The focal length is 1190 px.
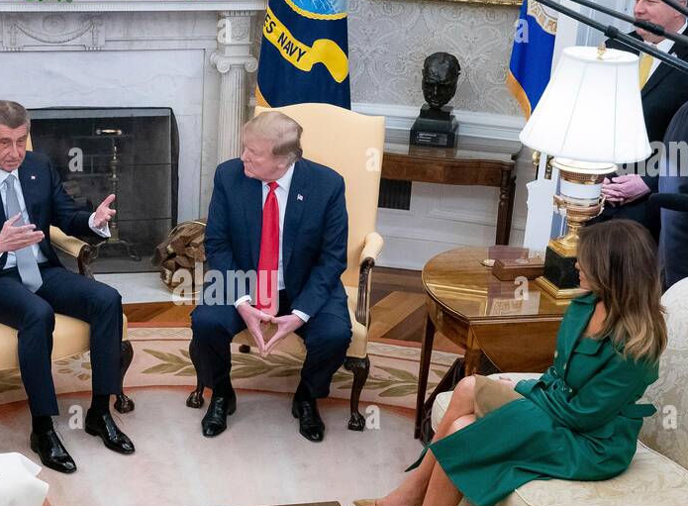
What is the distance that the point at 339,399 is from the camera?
5.32 m

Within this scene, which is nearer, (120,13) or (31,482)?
(31,482)

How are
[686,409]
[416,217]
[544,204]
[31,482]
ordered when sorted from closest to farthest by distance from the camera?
[31,482] < [686,409] < [544,204] < [416,217]

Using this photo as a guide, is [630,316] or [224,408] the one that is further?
[224,408]

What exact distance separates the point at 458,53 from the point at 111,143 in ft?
6.72

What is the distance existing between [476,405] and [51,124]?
11.5ft

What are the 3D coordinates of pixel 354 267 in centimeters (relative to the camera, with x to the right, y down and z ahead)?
(5, 7, 530)

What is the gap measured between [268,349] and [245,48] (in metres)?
2.55

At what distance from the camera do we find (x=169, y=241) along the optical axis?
653 centimetres

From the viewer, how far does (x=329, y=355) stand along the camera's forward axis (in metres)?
4.82

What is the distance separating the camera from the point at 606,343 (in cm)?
367

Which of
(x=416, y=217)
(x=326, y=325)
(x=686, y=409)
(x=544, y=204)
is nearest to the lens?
(x=686, y=409)

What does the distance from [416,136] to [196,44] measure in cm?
134

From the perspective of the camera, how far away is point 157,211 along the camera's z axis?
6855 mm

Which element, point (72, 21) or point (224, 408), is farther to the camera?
point (72, 21)

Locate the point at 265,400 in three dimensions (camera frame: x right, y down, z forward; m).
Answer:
(-0.34, 0.65, 5.22)

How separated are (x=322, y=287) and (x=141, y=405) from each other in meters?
0.95

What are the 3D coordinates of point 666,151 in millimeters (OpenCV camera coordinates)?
(1271, -398, 4908)

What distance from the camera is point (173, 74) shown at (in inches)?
265

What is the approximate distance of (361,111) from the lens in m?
7.15

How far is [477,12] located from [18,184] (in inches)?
123

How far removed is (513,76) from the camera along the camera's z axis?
6.43 m

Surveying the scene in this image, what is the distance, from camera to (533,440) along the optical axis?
3.76 metres
